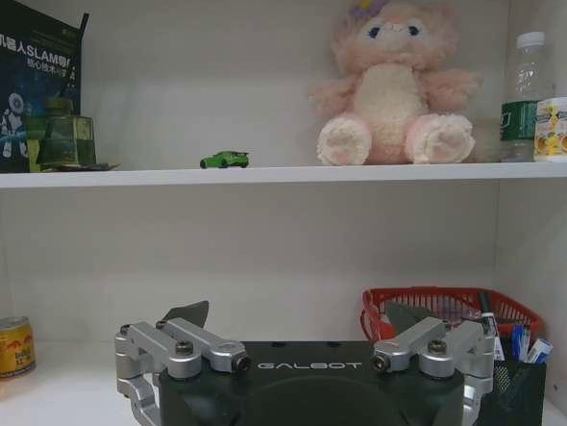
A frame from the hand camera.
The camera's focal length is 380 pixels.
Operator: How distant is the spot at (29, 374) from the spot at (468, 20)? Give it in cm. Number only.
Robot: 96.9
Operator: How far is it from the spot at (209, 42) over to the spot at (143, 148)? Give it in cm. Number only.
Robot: 22.7
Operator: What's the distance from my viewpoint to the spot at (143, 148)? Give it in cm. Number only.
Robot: 70.9
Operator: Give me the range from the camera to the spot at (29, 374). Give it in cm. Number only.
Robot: 63.3
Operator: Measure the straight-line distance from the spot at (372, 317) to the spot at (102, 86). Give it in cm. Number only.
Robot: 63.1
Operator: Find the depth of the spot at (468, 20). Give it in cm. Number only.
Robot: 65.4
